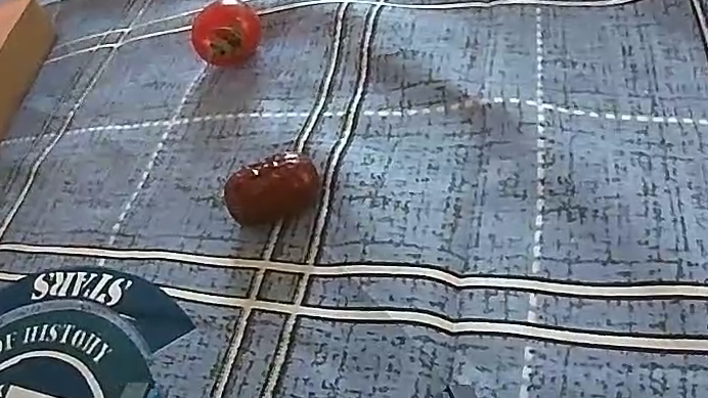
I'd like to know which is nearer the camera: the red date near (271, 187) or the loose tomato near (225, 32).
red date
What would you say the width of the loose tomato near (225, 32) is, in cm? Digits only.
3.3
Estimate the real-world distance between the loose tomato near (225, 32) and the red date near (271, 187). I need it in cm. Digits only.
9.6
